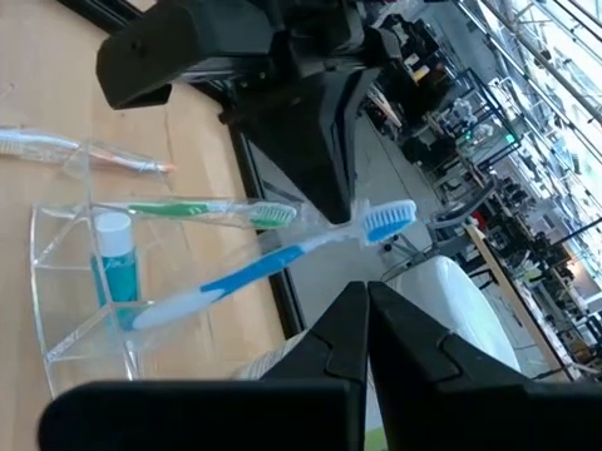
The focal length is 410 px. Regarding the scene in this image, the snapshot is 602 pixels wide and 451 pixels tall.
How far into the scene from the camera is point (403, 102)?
4284 mm

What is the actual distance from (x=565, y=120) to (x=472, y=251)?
2304 mm

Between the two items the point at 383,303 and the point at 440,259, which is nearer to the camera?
the point at 383,303

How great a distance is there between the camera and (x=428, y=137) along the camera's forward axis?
4.530 m

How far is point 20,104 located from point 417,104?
172.67 inches

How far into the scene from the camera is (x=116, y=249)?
0.253 m

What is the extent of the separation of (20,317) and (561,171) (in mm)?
4772

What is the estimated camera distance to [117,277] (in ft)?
0.869

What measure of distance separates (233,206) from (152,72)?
0.159 meters

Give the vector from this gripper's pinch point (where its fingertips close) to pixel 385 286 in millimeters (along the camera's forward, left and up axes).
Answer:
(-8, -4, 4)

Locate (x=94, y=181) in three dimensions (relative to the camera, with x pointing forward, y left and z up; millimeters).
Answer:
(369, 182, 39)

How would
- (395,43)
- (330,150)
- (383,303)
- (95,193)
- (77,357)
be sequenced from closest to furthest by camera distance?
(383,303)
(330,150)
(395,43)
(77,357)
(95,193)

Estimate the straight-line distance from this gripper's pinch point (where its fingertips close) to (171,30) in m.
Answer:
0.094

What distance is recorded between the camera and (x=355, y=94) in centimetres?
20.4

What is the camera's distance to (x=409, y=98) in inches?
168.66

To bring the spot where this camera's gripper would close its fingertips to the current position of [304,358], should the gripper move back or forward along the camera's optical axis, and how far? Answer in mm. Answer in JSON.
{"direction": "back", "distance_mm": 44}

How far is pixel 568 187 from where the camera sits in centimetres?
396.2

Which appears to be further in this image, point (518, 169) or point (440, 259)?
point (518, 169)

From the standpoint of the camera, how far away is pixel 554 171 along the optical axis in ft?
13.359

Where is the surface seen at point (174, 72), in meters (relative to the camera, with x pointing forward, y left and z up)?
(0.124, 0.038, 0.046)

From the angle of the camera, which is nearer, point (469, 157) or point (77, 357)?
point (77, 357)

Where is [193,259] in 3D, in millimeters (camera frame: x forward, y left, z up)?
(412, 106, -34)

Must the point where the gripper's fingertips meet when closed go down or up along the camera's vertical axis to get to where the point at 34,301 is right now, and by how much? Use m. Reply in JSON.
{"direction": "down", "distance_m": 0.031}

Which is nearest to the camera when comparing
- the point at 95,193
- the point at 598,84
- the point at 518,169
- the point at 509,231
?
the point at 95,193

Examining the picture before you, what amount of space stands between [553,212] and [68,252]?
14.887 feet

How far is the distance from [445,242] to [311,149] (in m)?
3.334

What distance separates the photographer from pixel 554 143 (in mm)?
4087
